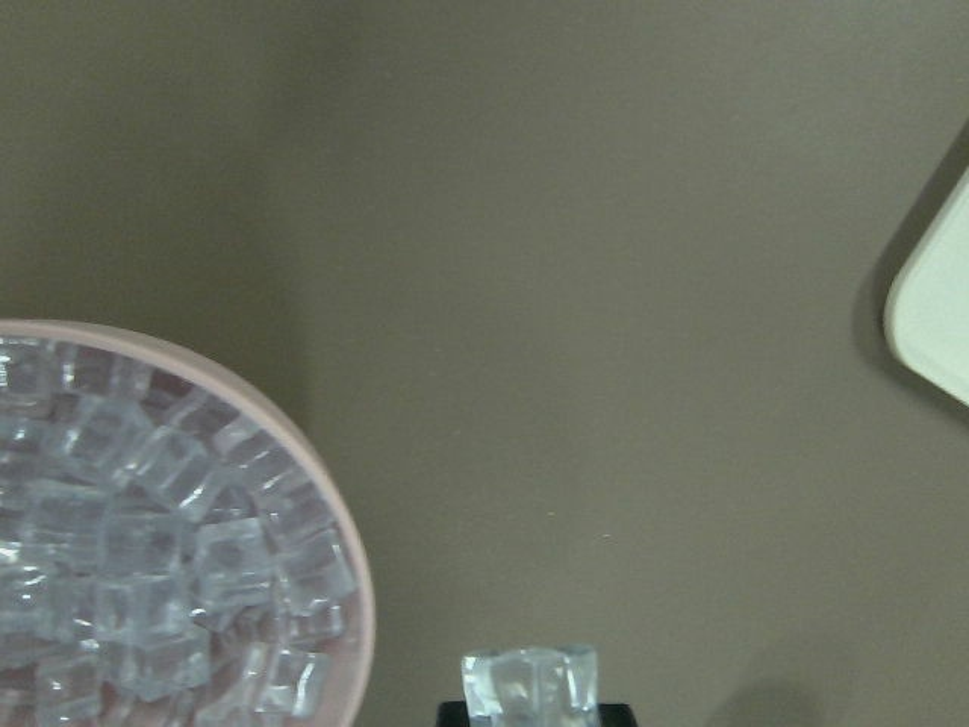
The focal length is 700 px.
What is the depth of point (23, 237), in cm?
25.8
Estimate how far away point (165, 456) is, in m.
0.226
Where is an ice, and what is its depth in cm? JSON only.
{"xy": [523, 688], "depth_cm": 13.0}
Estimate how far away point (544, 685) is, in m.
0.131
